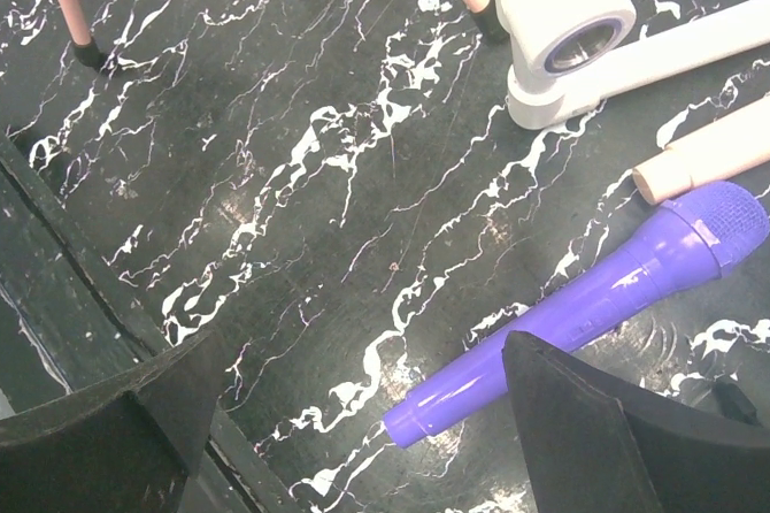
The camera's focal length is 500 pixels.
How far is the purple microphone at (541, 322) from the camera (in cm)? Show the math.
Actual size ≈ 21.6 cm
Opposite edges: (402, 400), (760, 202)
Size in pixels = √((760 − 402)² + (400 − 202)²) = 409 px
Depth = focal length × actual size / size in pixels = 500 × 21.6 / 409 = 26.4 cm
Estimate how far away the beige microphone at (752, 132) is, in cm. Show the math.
Actual size ≈ 3.2 cm
Opposite edges: (740, 108), (766, 161)
Size in pixels = √((766 − 740)² + (161 − 108)²) = 59 px
Depth = focal length × actual size / size in pixels = 500 × 3.2 / 59 = 27.1 cm
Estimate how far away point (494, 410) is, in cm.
31.0
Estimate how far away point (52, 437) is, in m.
0.071
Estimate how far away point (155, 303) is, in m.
0.391
